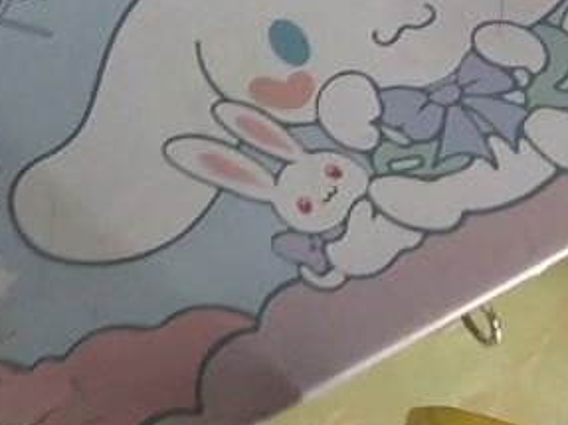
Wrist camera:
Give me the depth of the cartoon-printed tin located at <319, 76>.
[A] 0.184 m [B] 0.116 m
B
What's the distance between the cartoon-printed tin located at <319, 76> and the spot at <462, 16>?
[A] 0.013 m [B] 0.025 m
B
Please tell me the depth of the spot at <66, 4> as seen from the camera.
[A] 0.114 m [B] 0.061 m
A
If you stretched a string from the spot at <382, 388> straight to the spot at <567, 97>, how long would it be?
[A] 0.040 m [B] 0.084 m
B
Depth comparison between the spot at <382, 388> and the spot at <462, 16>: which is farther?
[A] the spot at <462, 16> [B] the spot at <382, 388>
B
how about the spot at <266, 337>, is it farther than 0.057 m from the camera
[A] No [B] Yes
B
